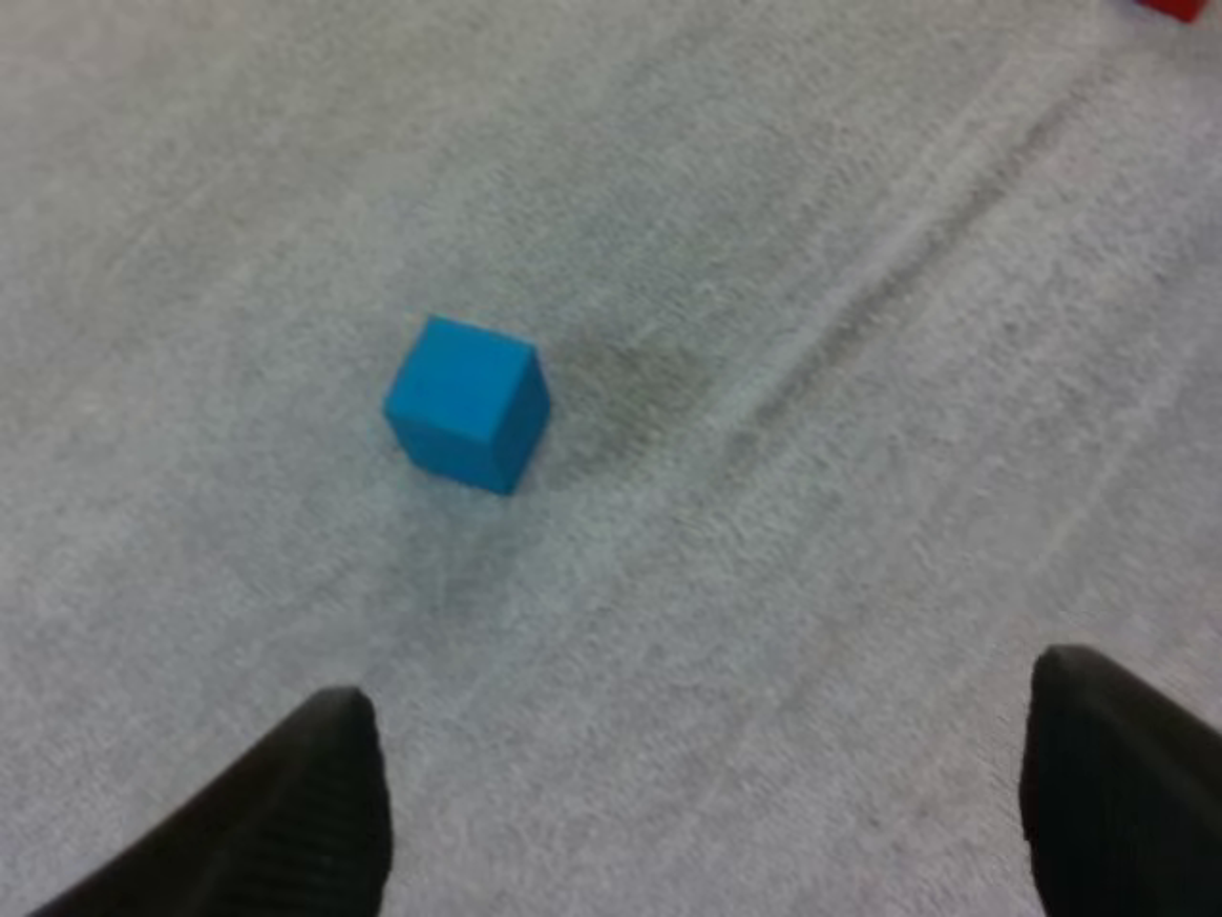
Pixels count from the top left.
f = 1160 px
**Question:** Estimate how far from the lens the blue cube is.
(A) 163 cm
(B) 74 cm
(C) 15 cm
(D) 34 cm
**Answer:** D

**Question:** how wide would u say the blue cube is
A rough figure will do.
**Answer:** 5 cm

